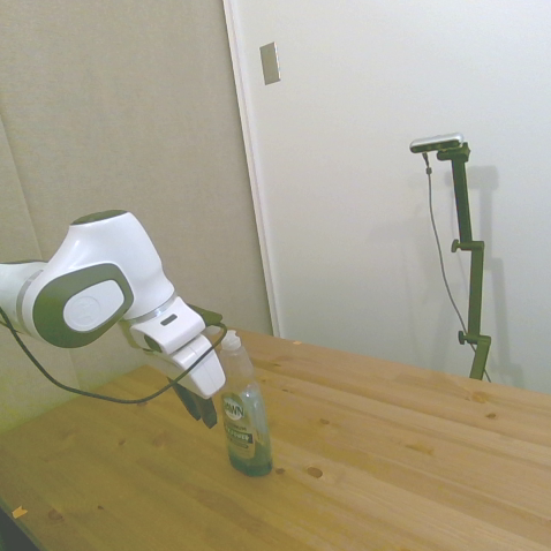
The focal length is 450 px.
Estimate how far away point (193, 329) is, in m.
0.57
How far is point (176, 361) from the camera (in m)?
0.56
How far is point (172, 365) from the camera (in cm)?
61.3
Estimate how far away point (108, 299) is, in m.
0.52
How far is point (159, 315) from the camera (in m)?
0.58
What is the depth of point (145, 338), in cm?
57.2
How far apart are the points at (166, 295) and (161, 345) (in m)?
0.07
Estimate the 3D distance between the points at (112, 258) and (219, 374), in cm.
19.5
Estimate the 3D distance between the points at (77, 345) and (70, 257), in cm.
9.9
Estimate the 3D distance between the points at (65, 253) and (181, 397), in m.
0.29
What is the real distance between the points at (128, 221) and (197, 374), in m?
0.20
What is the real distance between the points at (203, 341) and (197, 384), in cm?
5.3
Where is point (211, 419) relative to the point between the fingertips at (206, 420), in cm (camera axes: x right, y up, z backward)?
1.2, 1.1, 2.9
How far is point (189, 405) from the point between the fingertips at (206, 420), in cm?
3.5
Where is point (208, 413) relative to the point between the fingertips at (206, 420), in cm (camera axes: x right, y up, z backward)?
0.9, 2.2, 3.7
